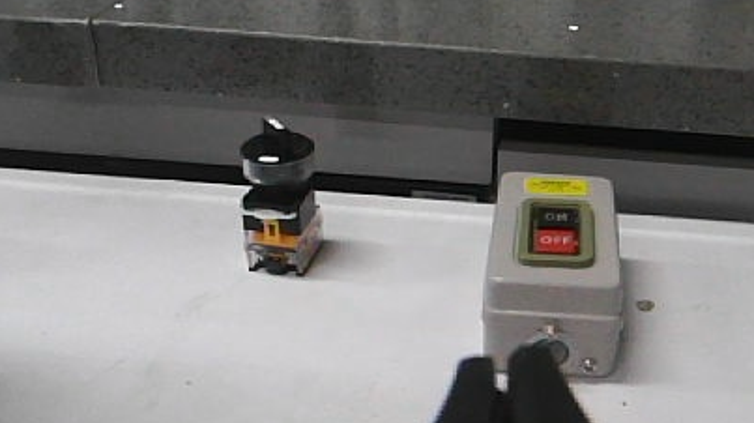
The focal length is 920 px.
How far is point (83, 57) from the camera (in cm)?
51.8
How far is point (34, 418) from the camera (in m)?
0.366
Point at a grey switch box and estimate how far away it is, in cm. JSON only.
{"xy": [554, 287], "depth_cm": 37.8}
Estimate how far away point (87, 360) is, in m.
0.399
